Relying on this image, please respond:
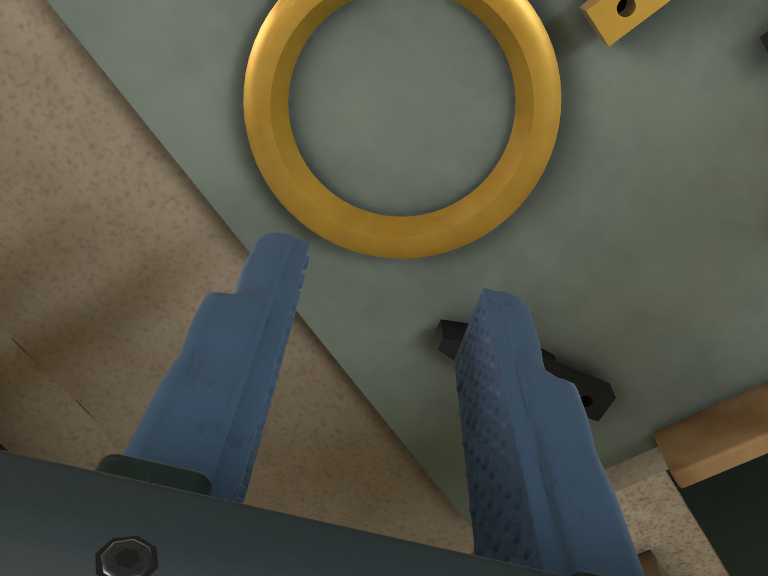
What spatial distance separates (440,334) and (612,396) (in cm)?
8.9

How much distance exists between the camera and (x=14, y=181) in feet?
1.08

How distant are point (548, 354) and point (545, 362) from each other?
1.1cm

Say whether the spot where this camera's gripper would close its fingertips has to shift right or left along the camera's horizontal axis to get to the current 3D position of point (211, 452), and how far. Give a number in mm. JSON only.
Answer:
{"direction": "left", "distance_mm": 21}

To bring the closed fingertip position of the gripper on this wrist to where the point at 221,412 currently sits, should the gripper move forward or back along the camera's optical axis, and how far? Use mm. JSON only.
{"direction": "back", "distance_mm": 61}

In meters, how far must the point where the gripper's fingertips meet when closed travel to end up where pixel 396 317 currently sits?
0.19

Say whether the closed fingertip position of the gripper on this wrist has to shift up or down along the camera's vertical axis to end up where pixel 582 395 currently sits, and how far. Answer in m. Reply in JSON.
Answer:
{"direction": "down", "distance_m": 0.048}

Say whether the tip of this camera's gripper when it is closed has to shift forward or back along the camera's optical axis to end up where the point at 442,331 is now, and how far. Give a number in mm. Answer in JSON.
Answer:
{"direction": "forward", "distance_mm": 181}

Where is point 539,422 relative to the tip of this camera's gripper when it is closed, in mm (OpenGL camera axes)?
(24, -18, 42)

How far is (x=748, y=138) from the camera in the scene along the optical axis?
300 millimetres

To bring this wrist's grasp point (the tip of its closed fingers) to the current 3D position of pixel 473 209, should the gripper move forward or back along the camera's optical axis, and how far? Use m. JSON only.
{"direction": "forward", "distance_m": 0.154}

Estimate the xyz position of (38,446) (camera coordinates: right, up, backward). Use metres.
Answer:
(-0.196, -0.090, -0.404)

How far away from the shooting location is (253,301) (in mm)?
118

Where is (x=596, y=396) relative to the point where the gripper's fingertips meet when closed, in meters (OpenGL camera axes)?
(0.102, -0.049, -0.189)

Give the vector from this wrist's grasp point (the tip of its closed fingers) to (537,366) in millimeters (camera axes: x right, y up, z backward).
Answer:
(27, -11, 27)

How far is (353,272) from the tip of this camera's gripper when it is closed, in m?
0.18

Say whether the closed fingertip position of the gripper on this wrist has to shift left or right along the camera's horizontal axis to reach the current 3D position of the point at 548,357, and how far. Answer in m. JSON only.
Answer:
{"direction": "right", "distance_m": 0.080}

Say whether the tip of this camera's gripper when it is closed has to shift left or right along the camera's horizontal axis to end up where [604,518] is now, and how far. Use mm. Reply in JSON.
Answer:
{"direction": "right", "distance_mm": 29}

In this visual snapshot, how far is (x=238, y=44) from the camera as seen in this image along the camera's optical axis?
287 millimetres

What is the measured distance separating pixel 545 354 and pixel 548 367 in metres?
0.01
